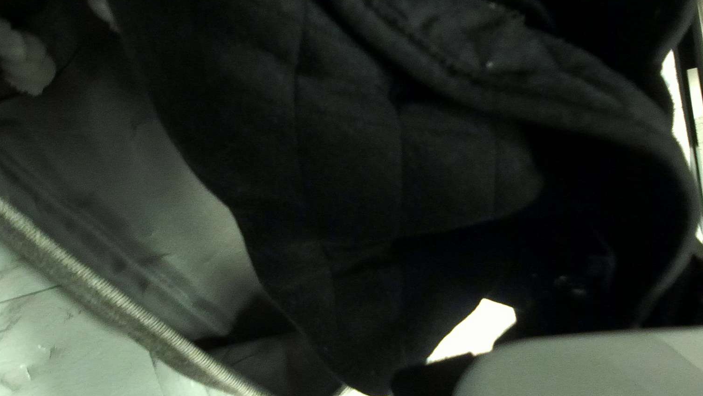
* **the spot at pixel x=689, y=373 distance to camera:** 2.6 inches
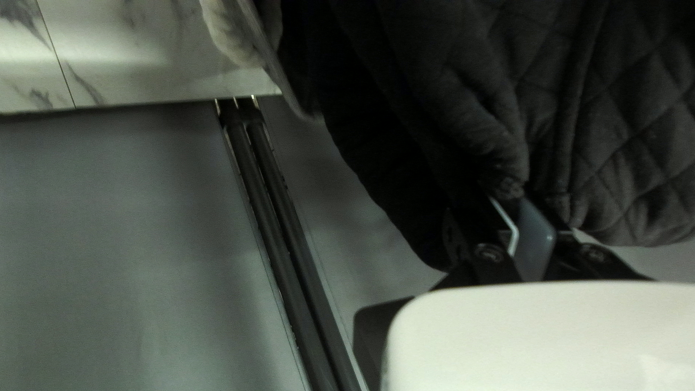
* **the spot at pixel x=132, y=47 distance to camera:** 13.0 inches
